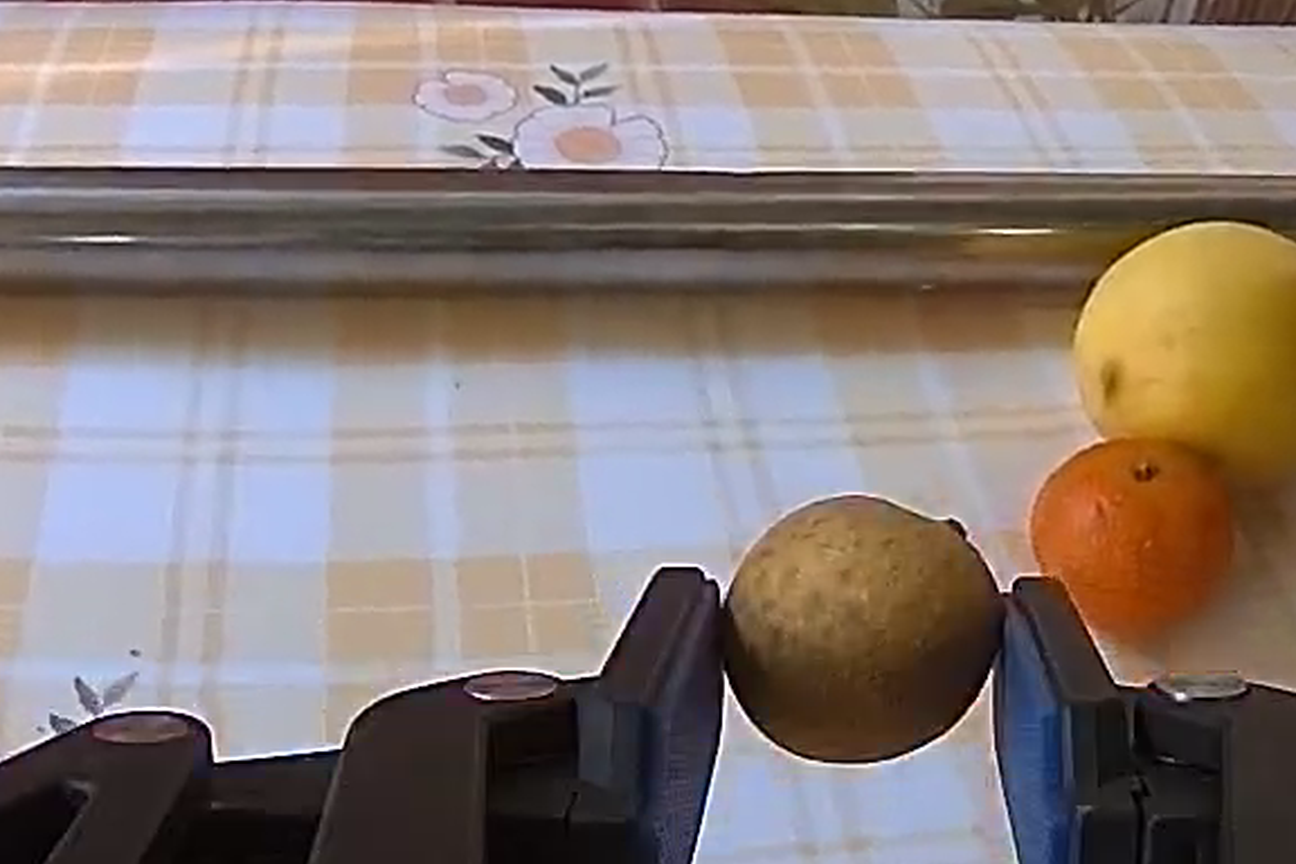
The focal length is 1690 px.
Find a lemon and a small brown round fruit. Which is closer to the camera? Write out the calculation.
Lemon: pixel (1220, 340), depth ≈ 31.8 cm
Small brown round fruit: pixel (858, 604), depth ≈ 13.1 cm
Compare the depths: 13.1 < 31.8
Answer: small brown round fruit
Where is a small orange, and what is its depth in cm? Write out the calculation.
Position in the image: (1132, 523)
Edges: (1074, 456), (1201, 605)
Span in pixels = √((1201 - 1074)² + (605 - 456)²) = 196 px
Actual span ≈ 3.7 cm
Distance from the camera = focal length × actual span / span in pixels = 1690 × 3.7 / 196 = 31.9 cm
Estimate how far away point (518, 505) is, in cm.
31.4
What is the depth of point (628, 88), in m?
0.45
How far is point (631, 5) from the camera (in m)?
0.82
